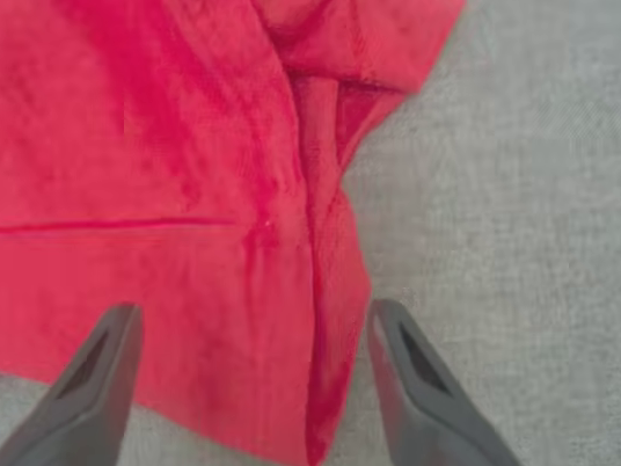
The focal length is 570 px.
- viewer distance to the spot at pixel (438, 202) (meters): 0.18
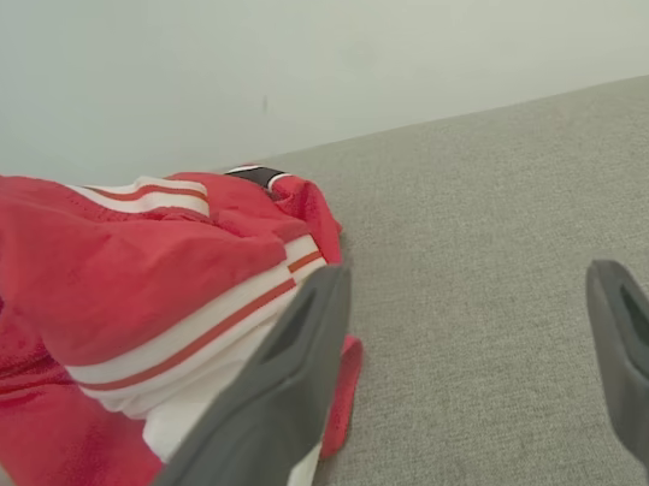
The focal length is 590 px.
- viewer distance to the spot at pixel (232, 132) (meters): 0.72
